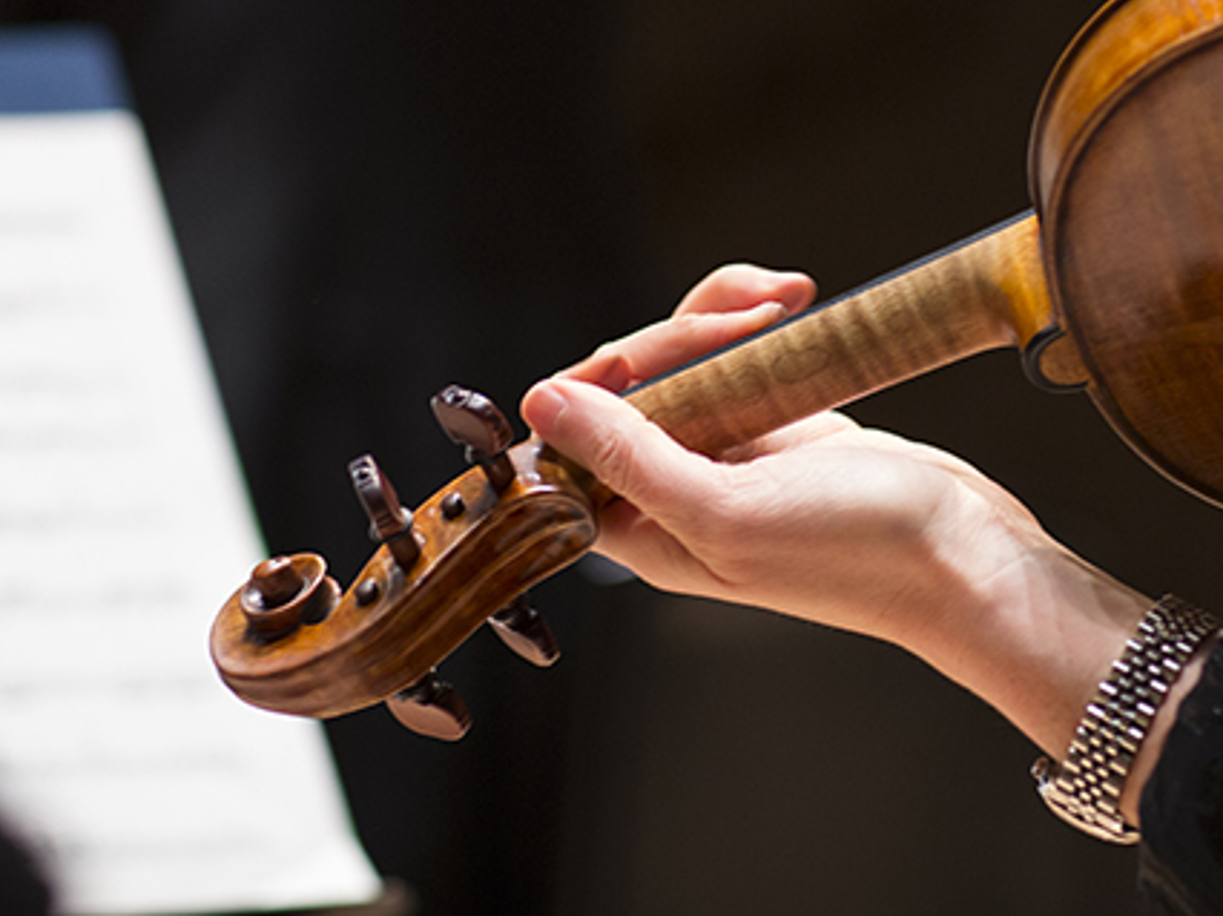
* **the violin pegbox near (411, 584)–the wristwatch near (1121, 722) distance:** 16.6 cm.
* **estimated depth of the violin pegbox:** 74.0 cm.
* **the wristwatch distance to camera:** 73.7 cm.
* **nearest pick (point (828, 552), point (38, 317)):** Point (828, 552).
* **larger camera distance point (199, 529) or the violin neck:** Point (199, 529).
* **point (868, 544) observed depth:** 75.7 cm.
